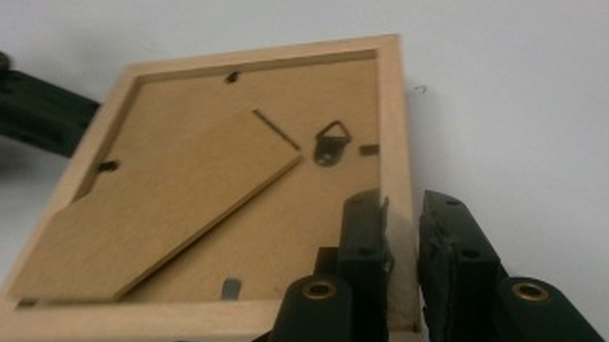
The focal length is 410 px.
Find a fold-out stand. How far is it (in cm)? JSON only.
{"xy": [166, 209], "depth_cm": 11.2}
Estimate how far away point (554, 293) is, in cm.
7.0
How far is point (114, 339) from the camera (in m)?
0.09
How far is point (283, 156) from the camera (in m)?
0.12
